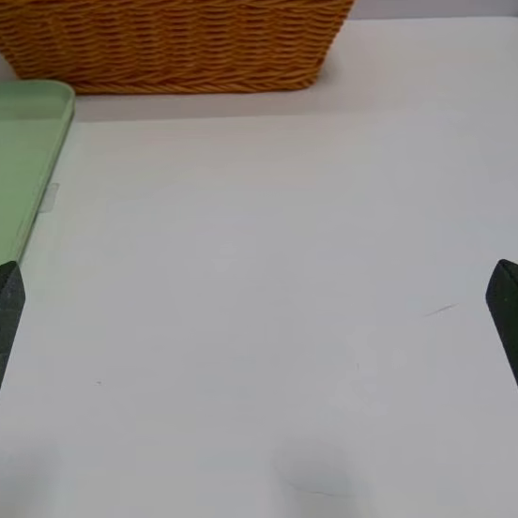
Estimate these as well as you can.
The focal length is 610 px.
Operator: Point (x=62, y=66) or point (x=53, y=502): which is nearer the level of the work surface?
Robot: point (x=53, y=502)
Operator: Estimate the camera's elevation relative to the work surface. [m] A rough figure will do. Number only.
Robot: 0.19
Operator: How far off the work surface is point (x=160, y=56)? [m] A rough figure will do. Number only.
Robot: 0.03
